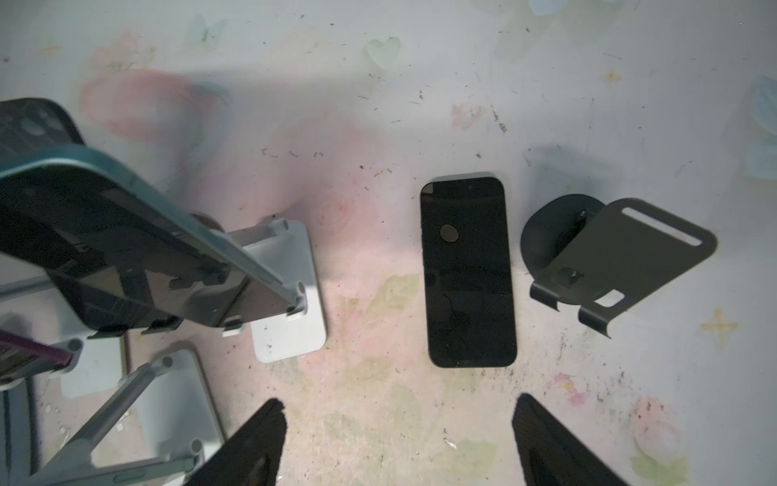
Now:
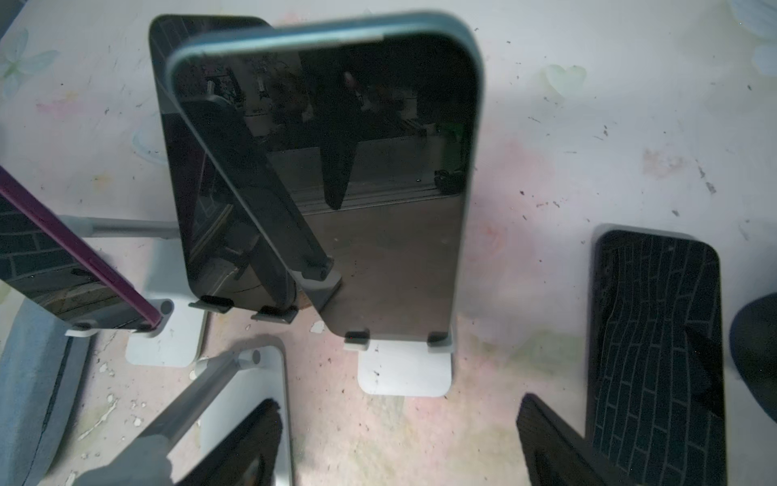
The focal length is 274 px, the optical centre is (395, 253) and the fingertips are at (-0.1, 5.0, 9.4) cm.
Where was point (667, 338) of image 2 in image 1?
[473, 259]
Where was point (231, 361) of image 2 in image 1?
[146, 370]
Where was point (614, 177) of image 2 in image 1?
[431, 136]
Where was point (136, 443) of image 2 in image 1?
[63, 450]
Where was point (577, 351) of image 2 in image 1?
[417, 285]
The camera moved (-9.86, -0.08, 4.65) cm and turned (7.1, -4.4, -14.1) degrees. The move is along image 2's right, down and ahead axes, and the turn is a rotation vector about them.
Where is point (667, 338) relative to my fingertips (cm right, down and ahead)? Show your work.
Match in image 1: (473, 259)
Lens distortion: small
Corrected for the turn = (473, 259) rotated by (-7.1, 4.4, 14.1) degrees = (489, 316)
Disparity in x = 489 - 667 = -178 px
Pixels from centre = 489 - 395 = 94 px
Depth = (focal length * move right - pixels from centre * move ahead) / disparity = (274 * (-9.86) - 94 * 4.65) / (-178) = (-2701.64 - 437.1) / (-178) = -3138.74 / (-178) = 17.6 cm
Right of the camera: about 17.5 cm
Down from the camera: about 5.0 cm
Offset = (right, down, depth) - fingertips = (17.5, 5.0, 17.6) - (-0.1, 5.0, 9.4) = (17.6, 0.0, 8.2) cm
Would closing now pinch that exact spot? no
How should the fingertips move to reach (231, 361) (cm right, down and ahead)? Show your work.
Match in image 1: (146, 370)
Lens distortion: small
Corrected for the turn = (146, 370) rotated by (-7.1, 4.4, 14.1) degrees = (148, 340)
Disparity in x = 148 - 231 = -83 px
Pixels from centre = 148 - 395 = -247 px
Depth = (focal length * move right - pixels from centre * move ahead) / disparity = (274 * (-9.86) - (-247) * 4.65) / (-83) = (-2701.64 - (-1148.55)) / (-83) = -1553.09 / (-83) = 18.7 cm
Right of the camera: about -11.2 cm
Down from the camera: about 6.8 cm
Offset = (right, down, depth) - fingertips = (-11.2, 6.8, 18.7) - (-0.1, 5.0, 9.4) = (-11.1, 1.8, 9.3) cm
Would closing now pinch that exact spot? no
